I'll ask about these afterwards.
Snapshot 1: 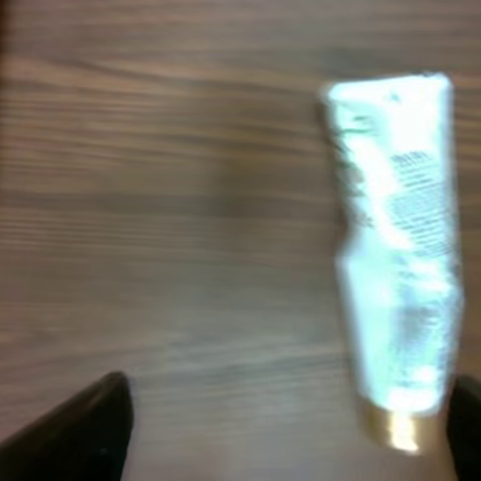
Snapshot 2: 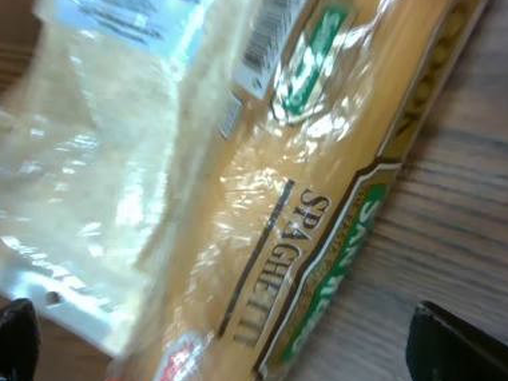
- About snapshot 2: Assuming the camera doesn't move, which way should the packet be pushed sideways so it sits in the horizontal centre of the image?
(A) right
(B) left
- (B)
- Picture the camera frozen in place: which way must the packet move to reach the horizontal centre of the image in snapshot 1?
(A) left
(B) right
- (A)
